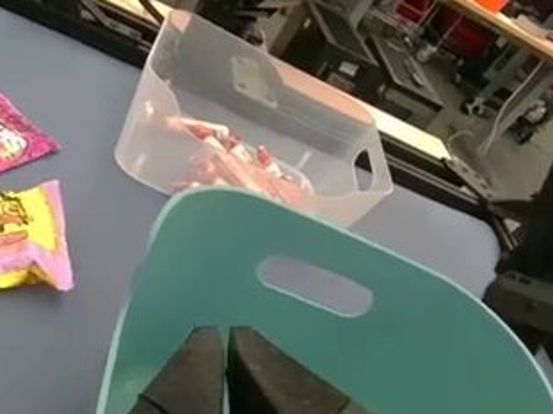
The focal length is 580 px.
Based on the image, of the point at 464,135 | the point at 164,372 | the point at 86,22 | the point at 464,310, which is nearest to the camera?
the point at 164,372

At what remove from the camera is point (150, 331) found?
263 mm

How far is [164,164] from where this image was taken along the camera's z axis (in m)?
0.404

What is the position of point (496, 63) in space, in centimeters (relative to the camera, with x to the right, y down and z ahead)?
(139.6, -92.5, 413.9)

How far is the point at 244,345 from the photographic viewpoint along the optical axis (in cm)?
9.6

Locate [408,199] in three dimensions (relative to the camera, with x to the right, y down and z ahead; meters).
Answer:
(0.132, -0.006, 0.633)

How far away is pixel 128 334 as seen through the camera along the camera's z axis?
248 mm

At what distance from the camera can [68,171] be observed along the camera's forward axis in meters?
0.376

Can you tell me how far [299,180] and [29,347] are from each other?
1.003 feet

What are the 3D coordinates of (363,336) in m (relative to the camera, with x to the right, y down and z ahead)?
(0.041, 0.064, 0.291)

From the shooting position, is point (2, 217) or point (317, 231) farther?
point (2, 217)

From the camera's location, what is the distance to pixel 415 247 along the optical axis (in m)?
0.564

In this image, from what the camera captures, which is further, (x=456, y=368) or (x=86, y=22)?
(x=86, y=22)

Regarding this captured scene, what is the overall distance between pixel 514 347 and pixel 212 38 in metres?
0.351

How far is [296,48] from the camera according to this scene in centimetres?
233.4

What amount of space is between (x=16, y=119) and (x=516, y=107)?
139.78 inches

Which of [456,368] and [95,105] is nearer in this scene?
[456,368]

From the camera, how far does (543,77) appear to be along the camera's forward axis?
136.96 inches

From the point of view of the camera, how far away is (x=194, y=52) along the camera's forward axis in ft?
1.680

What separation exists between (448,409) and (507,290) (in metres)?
0.125

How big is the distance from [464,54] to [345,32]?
226.0cm

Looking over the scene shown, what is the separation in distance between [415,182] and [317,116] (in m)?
0.162

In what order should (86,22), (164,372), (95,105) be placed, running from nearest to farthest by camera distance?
(164,372) → (95,105) → (86,22)
